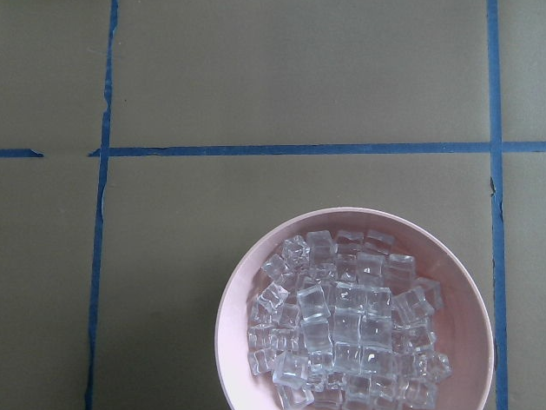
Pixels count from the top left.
Q: If I'm looking through this camera, how far away is the ice at <343, 330> in m? No need to be exact. Leave out the unit.
A: 0.34
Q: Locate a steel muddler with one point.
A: No steel muddler in view.
Q: Locate the pink bowl and estimate the distance from the camera (m).
A: <227, 319>, 0.32 m
